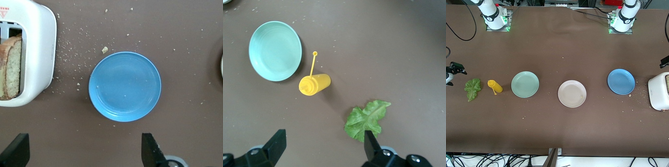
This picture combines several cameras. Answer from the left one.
Prompt: What is the vertical displacement of the toaster at (40,42) from the gripper axis in the gripper's frame? Tell me briefly.
Response: Just 9cm up.

Prompt: Relative to my fingertips, how far to the side is the toaster at (40,42)? Tell me briefly.
Response: Around 10cm left.

Prompt: How much more forward travel do the fingers need to be level with the toaster at (40,42)? Tell me briefly.
Response: Looks like 22cm.

Prompt: Estimate the straight-line distance from the gripper tips to the blue plate at (125,86). Tell me briefly.
Response: 38cm in a straight line.

